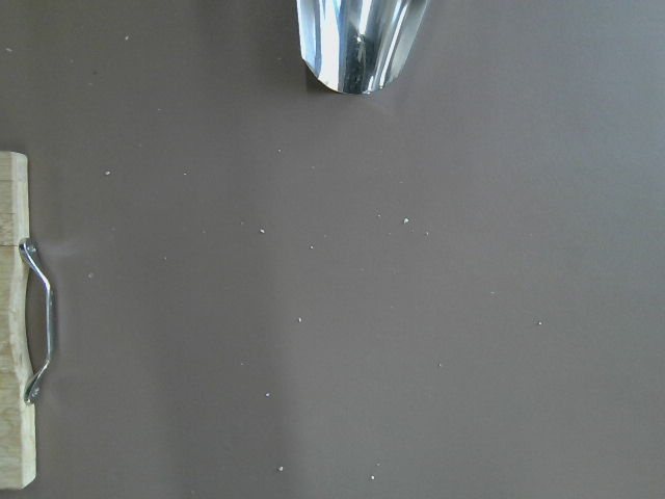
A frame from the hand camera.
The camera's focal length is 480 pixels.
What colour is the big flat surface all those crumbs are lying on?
Greyish brown
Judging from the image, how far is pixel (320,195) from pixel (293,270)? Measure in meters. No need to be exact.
around 0.06 metres
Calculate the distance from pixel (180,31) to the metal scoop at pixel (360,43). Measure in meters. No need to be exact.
around 0.13 metres
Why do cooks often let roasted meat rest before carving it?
Resting helps the meat hold on to more of its juices when it's cut.
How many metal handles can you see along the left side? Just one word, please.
One
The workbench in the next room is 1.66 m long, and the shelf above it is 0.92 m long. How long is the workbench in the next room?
1.66 m
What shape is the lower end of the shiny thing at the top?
Its lower end is rounded, like a curved tongue.
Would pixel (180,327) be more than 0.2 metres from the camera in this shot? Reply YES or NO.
YES
